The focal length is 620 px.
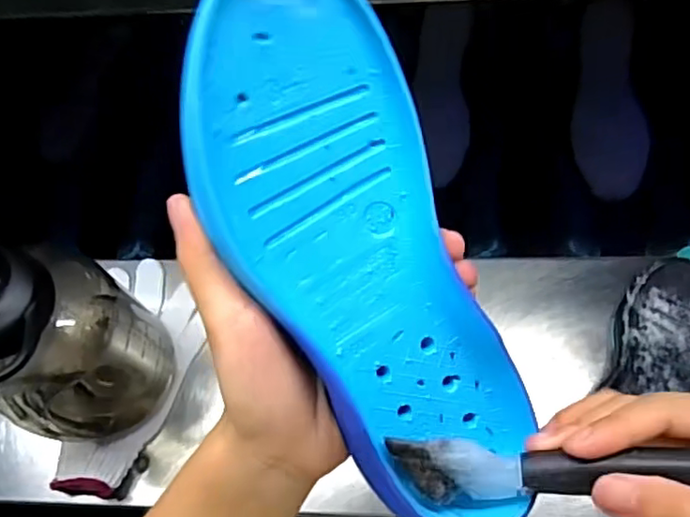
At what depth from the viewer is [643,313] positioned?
21.13 inches

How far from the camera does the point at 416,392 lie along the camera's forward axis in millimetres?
254

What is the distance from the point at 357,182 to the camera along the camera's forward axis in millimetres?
250

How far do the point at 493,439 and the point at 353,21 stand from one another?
178 millimetres

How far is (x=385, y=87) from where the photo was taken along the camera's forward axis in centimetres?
24.4

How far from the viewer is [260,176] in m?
0.235

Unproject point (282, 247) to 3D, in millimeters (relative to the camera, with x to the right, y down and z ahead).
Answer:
(-24, -4, 240)

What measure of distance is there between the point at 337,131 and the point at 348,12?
0.043 meters

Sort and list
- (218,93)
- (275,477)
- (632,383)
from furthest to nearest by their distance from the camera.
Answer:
1. (632,383)
2. (275,477)
3. (218,93)

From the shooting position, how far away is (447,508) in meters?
0.245

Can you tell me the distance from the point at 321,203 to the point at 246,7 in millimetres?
74

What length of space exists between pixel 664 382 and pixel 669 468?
0.325m

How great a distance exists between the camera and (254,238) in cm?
23.5

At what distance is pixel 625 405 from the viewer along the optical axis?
0.237m

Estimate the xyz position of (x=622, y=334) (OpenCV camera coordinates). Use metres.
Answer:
(0.239, 0.066, 0.527)

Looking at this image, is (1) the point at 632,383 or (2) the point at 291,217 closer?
(2) the point at 291,217

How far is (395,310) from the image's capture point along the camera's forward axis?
9.87 inches

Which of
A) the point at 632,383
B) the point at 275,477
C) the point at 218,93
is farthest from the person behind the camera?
the point at 632,383

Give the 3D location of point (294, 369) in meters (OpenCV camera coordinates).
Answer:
(-0.020, 0.043, 0.241)

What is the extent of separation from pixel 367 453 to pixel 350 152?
122 mm

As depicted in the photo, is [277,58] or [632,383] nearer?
[277,58]

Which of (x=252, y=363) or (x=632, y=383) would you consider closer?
(x=252, y=363)

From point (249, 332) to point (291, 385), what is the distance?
2.7 centimetres
